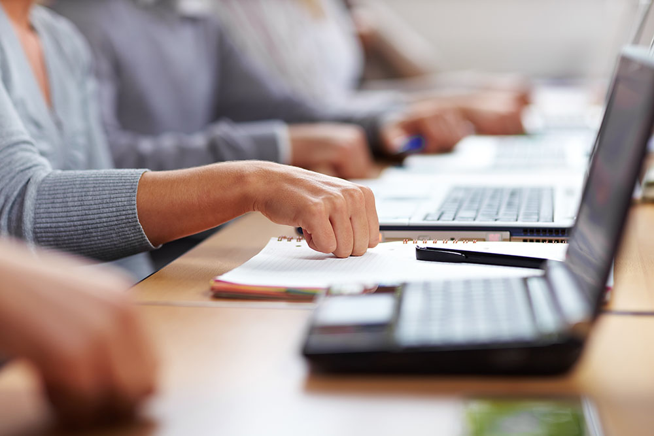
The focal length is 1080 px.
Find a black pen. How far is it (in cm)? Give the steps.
Pixel: (477, 258)
Endpoints: (415, 253), (546, 261)
Apparent span = √((546 - 415)² + (261 - 253)²) = 131 px
True span ≈ 11.7 cm
Distance = focal length × true span / apparent span = 1080 × 11.7 / 131 = 96.5 cm
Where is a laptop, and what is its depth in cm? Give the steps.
Pixel: (486, 198)
Endpoints: (380, 221), (645, 110)
Apparent span = √((645 - 380)² + (221 - 110)²) = 287 px
True span ≈ 31.6 cm
Distance = focal length × true span / apparent span = 1080 × 31.6 / 287 = 118.9 cm
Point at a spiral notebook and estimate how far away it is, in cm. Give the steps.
Pixel: (365, 270)
Endpoints: (214, 278), (564, 252)
Apparent span = √((564 - 214)² + (278 - 252)²) = 351 px
True span ≈ 31.0 cm
Distance = focal length × true span / apparent span = 1080 × 31.0 / 351 = 95.4 cm
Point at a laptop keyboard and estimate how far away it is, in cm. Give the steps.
Pixel: (466, 312)
Endpoints: (398, 318), (552, 307)
Apparent span = √((552 - 398)² + (318 - 307)²) = 154 px
True span ≈ 11.3 cm
Distance = focal length × true span / apparent span = 1080 × 11.3 / 154 = 79.2 cm
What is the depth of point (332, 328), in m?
0.781
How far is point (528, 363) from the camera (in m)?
0.753
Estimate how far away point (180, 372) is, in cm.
78.2
